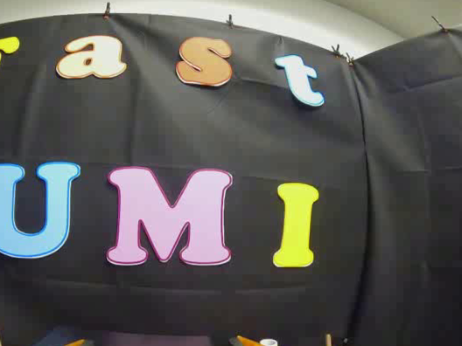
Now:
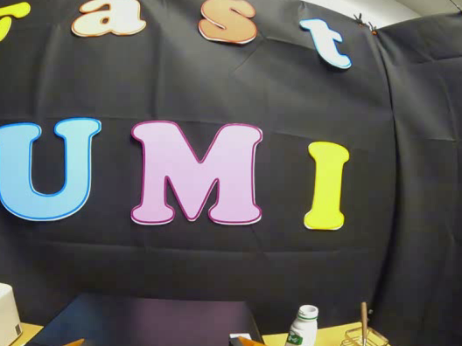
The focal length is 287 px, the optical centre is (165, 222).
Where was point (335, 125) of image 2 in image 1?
[305, 165]
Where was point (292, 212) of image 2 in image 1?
[262, 252]
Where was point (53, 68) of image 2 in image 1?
[38, 110]
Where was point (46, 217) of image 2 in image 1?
[28, 255]
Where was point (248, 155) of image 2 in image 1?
[218, 199]
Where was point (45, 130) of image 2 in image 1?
[28, 172]
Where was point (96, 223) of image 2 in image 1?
[74, 262]
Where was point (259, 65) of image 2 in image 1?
[233, 107]
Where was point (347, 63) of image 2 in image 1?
[320, 100]
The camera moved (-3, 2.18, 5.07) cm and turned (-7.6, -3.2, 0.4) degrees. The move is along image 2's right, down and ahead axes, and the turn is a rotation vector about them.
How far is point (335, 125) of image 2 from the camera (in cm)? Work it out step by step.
Same point in image 1: (305, 165)
Lens distortion: too large to triangulate
Depth ≈ 78.2 cm
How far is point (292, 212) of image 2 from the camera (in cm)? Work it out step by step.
Same point in image 1: (262, 252)
Lens distortion: too large to triangulate
Depth ≈ 79.7 cm
